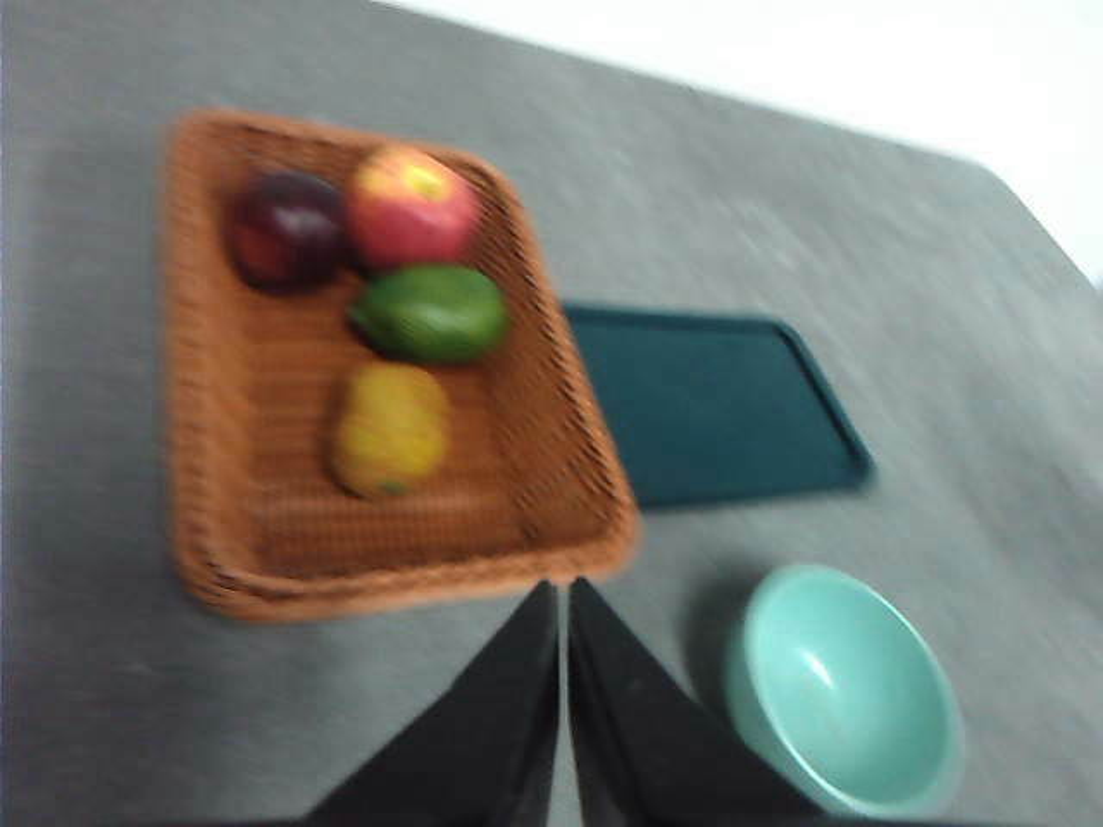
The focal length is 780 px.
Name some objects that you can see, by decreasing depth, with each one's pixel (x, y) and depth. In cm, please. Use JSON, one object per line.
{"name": "dark teal tray", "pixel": [697, 409], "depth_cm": 53.3}
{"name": "mint green bowl", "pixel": [828, 683], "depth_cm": 43.5}
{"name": "red apple", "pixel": [404, 205], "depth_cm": 41.9}
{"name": "brown rectangular tray", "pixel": [531, 485], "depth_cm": 41.0}
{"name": "green avocado", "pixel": [431, 312], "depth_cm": 40.6}
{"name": "red apple", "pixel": [286, 230], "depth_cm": 39.3}
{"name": "yellow fruit", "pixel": [390, 435], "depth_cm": 34.8}

